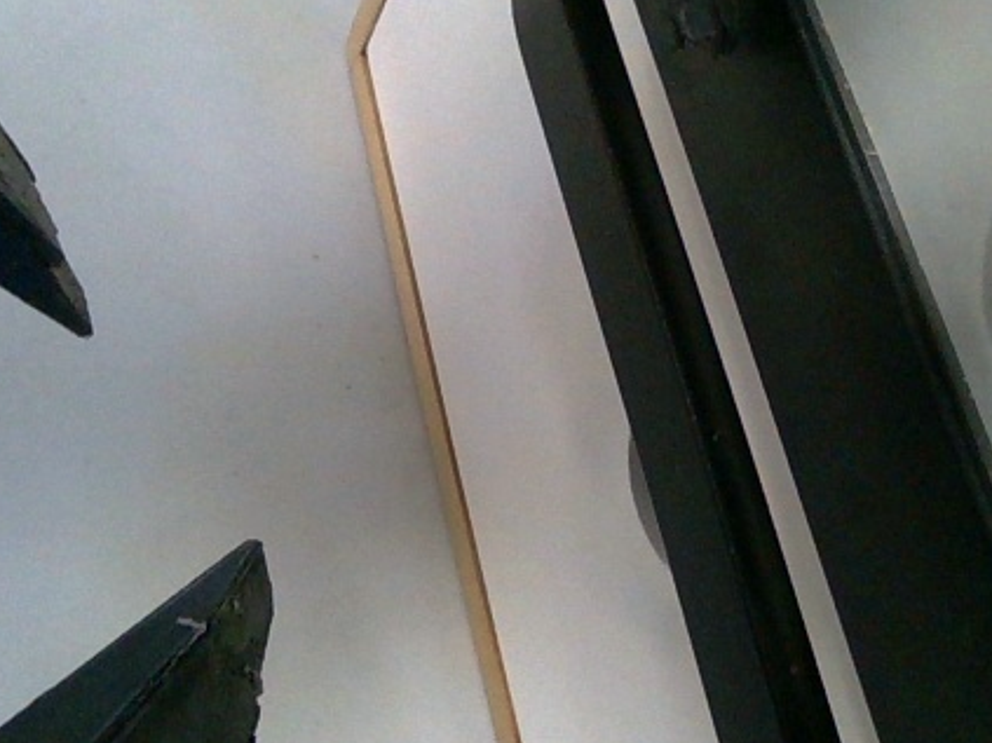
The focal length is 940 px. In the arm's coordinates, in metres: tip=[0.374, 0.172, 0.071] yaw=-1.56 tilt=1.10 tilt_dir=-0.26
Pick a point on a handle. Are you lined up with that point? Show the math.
Handle: pixel (634, 378)
Spot straight below the gripper: (284, 732)
Gap right in the image ≈ 0.000 m
Gap up in the image ≈ 0.023 m
Image right, in the arm's axes = (cos(yaw), sin(yaw)) = (cos(-1.56), sin(-1.56)) = (0.011, -1.000)
Image up, in the arm's axes = (-sin(yaw), cos(yaw)) = (1.000, 0.011)
Move = gap right * image right + gap up * image up = 0.000 * (0.011, -1.000) + 0.023 * (1.000, 0.011) = (0.023, 0.000) m
New position = tip + move = (0.374, 0.172) + (0.023, 0.000) = (0.397, 0.172) m
Length of the move = sqrt(0.023^2 + 0.000^2) = 0.023 m
Lined up (within 0.02 m)? 0.023 >= 0.02, so no
